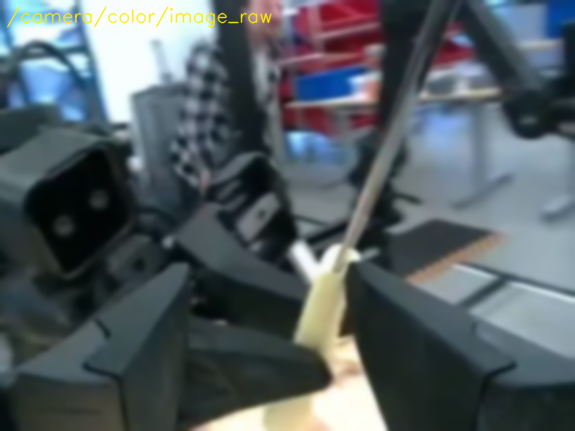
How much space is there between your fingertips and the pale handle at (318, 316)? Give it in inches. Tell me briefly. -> 1.1 inches, roughly.
